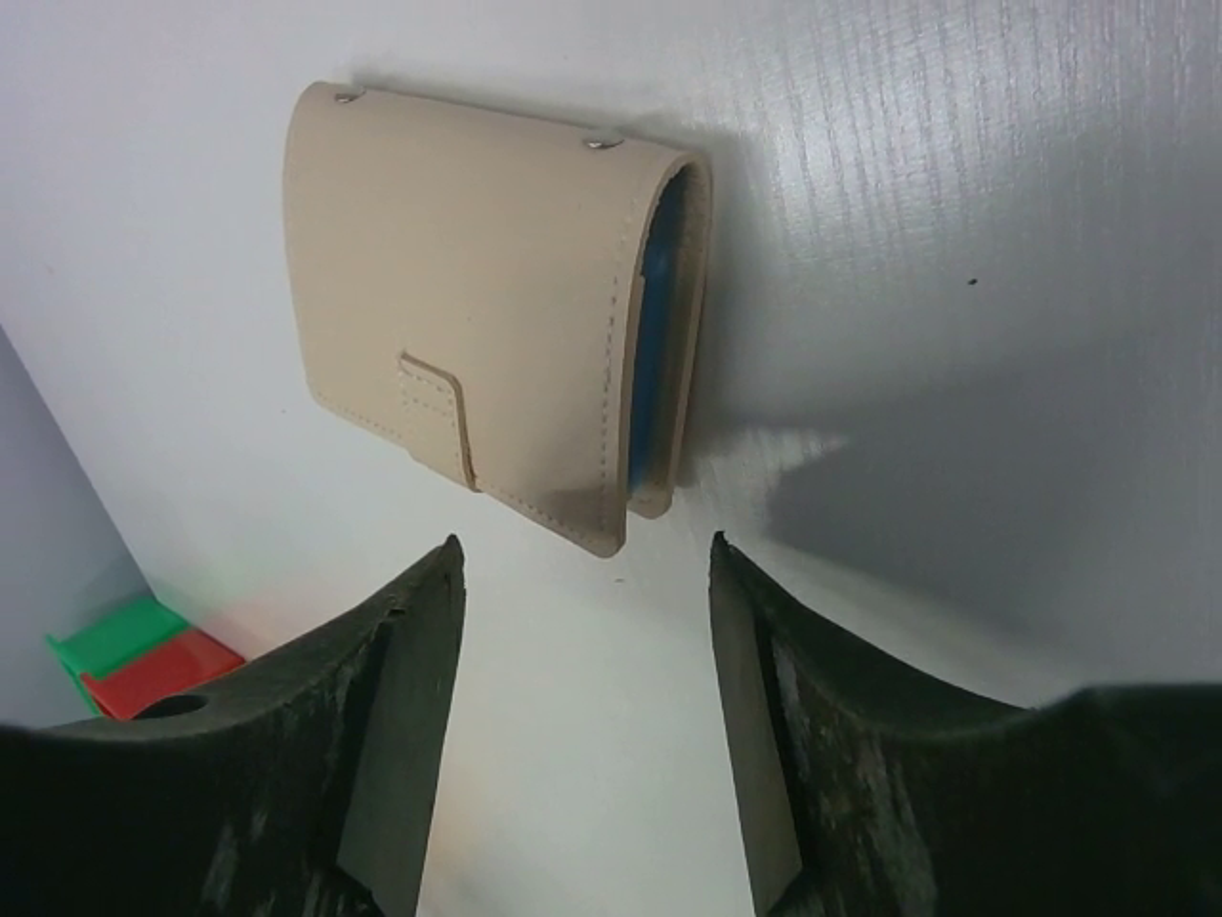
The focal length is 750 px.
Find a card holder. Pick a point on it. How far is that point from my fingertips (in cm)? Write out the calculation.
Where the fingertips would meet: pixel (585, 562), depth ≈ 14.9 cm
Card holder: pixel (464, 239), depth ≈ 14.0 cm
Ahead = object depth − fingertip depth = 14.0 − 14.9 = -0.9 cm
Right of the fingertips ≈ -2.2 cm
Down from the fingertips ≈ -6.1 cm
Distance = √(ahead² + right² + down²) = √((-0.9)² + (-2.2)² + (-6.1)²) = 6.5 cm
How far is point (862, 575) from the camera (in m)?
0.14
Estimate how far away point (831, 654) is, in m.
0.09
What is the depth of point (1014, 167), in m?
0.10
